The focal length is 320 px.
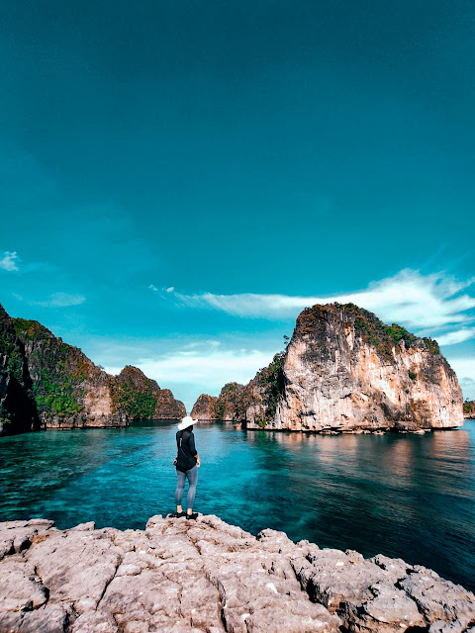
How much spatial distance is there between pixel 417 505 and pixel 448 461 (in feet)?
80.5

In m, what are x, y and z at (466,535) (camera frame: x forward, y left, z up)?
(15.52, -11.25, -10.76)

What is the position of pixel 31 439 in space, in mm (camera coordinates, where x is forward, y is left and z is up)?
(61969, 40461, -24160)

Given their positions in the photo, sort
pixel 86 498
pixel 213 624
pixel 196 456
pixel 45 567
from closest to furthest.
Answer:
pixel 213 624 → pixel 45 567 → pixel 196 456 → pixel 86 498

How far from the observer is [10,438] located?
62031mm

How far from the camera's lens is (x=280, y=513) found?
1781 centimetres

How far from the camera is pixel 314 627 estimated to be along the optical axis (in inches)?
204

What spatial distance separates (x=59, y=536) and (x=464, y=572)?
14189 mm

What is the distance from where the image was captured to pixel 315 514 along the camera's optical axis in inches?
706

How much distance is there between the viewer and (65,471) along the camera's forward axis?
3019 cm

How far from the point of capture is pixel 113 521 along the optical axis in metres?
15.4

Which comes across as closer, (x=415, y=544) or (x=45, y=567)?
(x=45, y=567)

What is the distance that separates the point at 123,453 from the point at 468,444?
206 ft

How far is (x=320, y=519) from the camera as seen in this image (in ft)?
56.2

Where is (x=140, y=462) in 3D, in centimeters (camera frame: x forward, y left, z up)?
(3622, 1117, -1673)

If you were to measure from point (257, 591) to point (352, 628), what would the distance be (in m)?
1.76

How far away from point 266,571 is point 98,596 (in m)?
3.43

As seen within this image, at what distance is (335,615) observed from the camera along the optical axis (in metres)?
5.54

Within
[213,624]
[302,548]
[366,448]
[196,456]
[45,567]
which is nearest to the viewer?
[213,624]

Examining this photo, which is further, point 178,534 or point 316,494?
point 316,494

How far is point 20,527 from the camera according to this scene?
30.8 feet

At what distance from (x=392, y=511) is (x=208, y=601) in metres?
17.5

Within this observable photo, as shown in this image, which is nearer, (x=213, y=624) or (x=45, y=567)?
(x=213, y=624)
